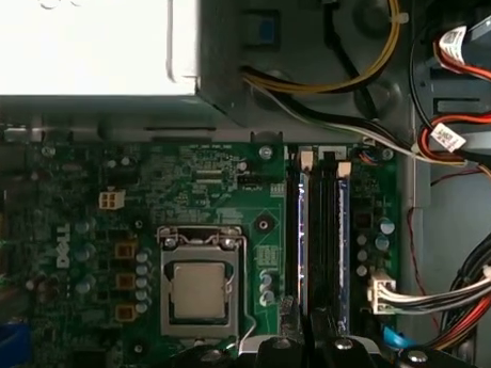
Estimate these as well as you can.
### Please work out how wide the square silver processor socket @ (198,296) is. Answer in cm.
roughly 3 centimeters

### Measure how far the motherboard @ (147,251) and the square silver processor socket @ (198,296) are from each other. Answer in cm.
roughly 4 centimeters

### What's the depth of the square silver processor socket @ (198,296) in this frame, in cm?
roughly 25 centimeters

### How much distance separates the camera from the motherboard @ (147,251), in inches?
roughly 10 inches

